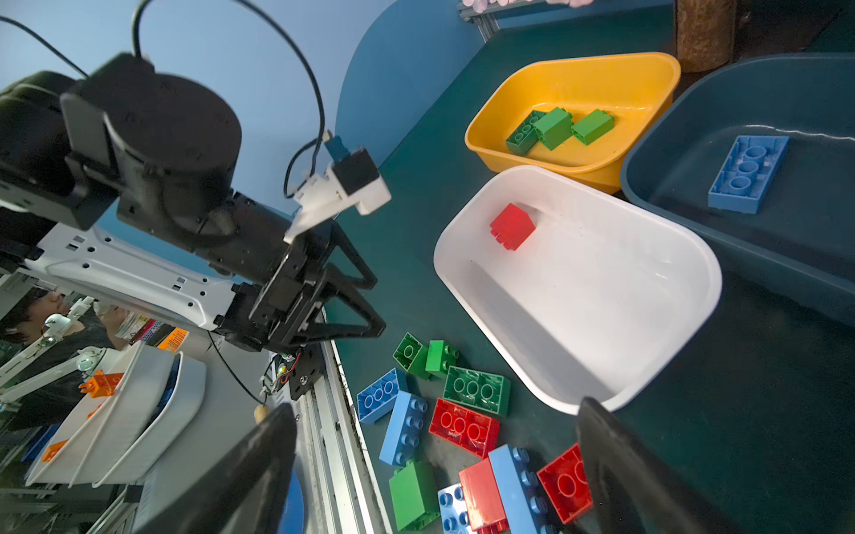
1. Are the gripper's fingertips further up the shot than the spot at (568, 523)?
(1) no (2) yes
2
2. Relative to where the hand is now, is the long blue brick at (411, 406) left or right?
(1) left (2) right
1
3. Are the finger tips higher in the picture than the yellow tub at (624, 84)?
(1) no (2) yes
1
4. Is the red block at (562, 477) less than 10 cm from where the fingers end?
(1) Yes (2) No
2
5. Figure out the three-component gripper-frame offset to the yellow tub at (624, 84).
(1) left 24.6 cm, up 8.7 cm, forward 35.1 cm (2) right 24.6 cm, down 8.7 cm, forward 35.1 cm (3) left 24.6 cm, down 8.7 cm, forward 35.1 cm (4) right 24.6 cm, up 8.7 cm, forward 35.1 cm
4
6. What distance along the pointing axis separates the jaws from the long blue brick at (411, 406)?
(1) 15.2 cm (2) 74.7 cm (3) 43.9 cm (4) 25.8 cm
1
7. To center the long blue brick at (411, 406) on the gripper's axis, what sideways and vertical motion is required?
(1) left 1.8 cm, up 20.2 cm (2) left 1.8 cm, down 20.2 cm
2
